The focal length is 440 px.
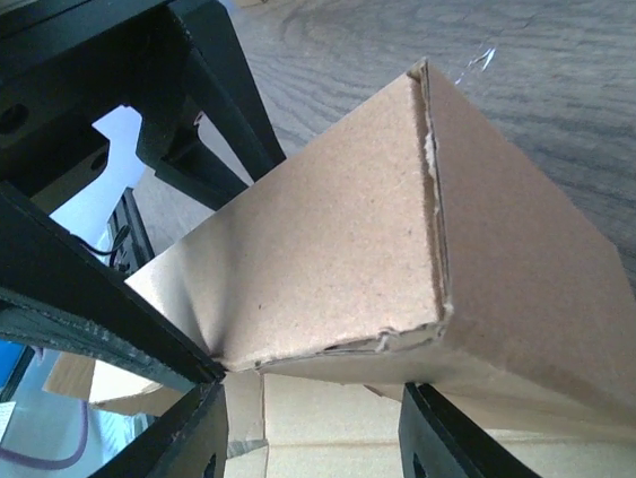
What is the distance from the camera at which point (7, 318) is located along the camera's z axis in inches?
4.33

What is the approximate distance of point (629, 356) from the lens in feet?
0.349

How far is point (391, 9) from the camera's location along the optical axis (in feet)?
1.022

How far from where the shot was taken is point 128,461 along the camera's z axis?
0.197 feet

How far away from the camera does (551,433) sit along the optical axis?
0.134 meters

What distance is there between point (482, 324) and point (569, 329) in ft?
0.110

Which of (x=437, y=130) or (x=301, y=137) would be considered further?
(x=301, y=137)

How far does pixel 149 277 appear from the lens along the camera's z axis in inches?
6.59

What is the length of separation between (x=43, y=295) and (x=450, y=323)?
7.6 cm

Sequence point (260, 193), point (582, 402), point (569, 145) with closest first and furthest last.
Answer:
point (582, 402) → point (260, 193) → point (569, 145)

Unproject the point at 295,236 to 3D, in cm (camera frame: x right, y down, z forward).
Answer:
(-0.5, 0.0, 9.4)

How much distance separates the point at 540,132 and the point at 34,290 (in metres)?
0.187

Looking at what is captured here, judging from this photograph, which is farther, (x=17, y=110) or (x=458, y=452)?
(x=17, y=110)

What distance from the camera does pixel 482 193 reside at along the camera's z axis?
0.260ft

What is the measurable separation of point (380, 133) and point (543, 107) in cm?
14.2

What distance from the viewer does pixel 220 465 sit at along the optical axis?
96 millimetres

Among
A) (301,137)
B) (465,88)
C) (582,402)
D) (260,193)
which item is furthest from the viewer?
(301,137)

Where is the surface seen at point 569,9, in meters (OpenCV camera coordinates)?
(0.111, -0.101, 0.199)

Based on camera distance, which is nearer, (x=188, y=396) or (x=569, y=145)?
(x=188, y=396)

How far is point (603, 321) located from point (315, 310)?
0.229 ft

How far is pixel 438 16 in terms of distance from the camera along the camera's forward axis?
26.9 centimetres

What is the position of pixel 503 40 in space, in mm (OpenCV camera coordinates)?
(92, -99, 222)

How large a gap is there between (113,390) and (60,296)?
0.093 meters
